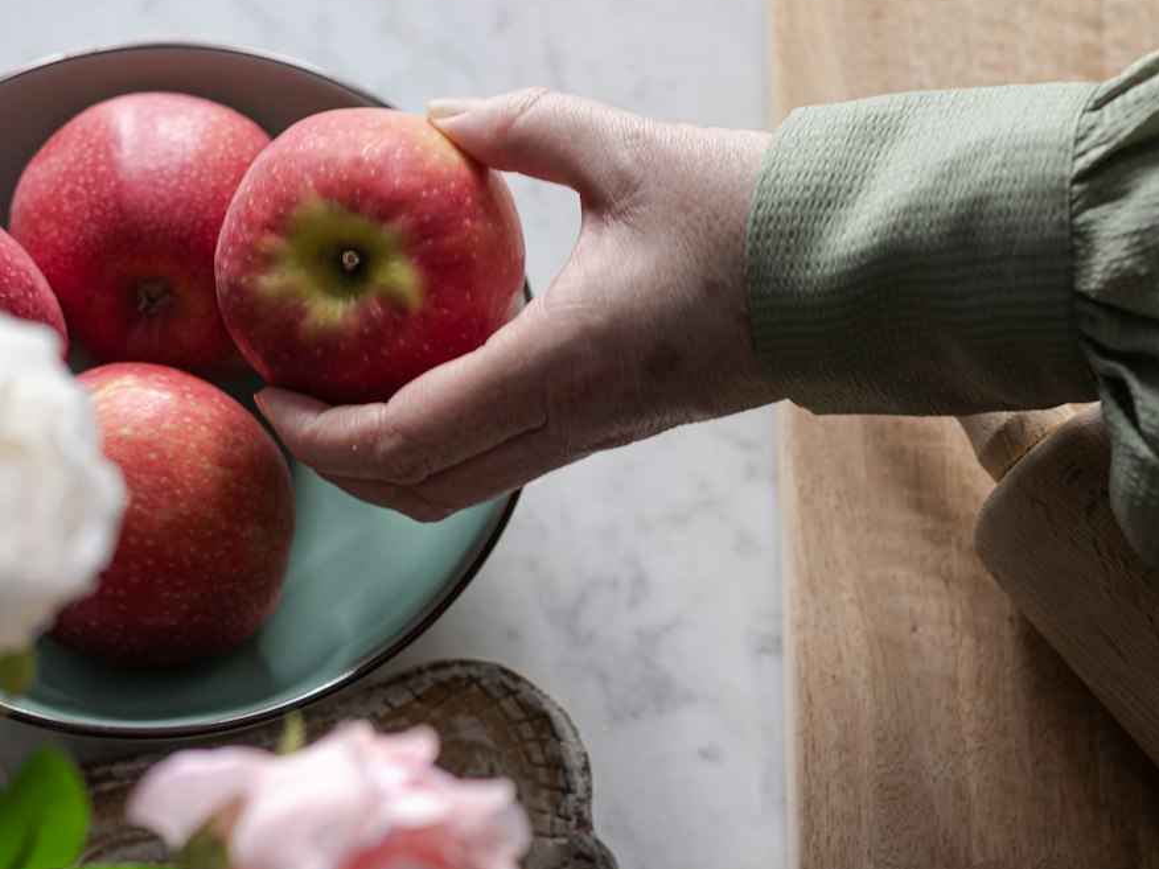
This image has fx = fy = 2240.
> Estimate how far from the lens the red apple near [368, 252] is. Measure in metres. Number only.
0.583
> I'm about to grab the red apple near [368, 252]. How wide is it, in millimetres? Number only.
81
